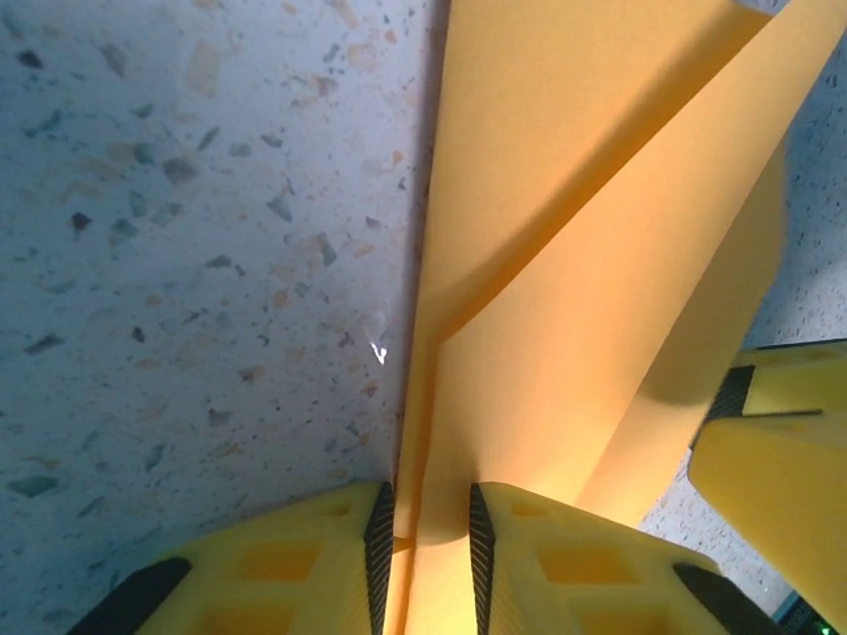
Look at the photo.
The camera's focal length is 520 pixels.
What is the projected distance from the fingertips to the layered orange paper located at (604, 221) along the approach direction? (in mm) The layered orange paper located at (604, 221): 30 millimeters.
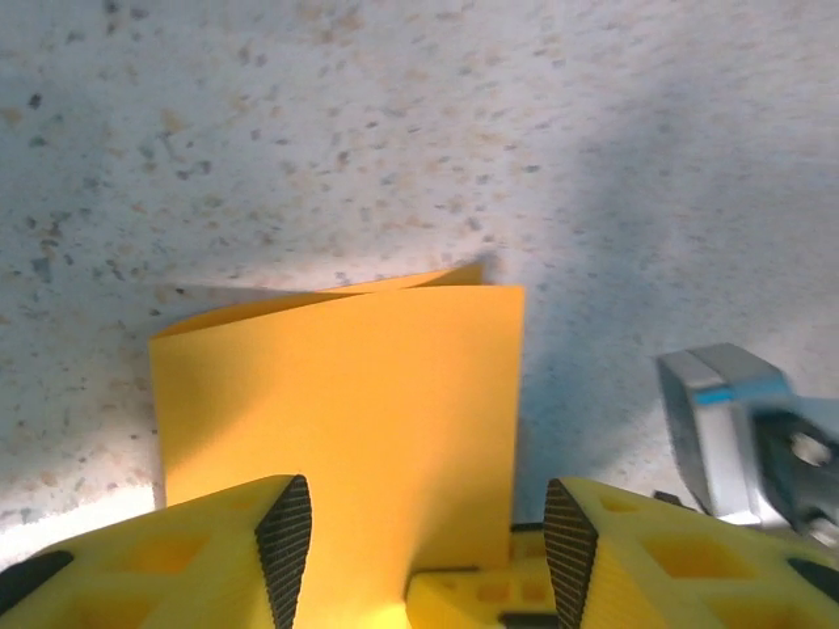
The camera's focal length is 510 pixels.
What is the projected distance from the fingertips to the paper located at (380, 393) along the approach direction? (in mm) The paper located at (380, 393): 46 millimeters.
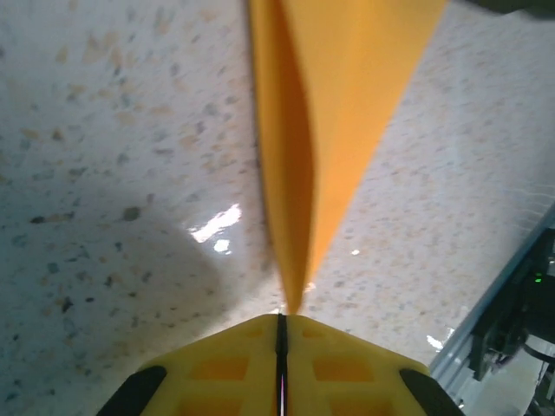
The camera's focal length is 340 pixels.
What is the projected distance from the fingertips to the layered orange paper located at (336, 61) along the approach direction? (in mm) The layered orange paper located at (336, 61): 44 millimeters.
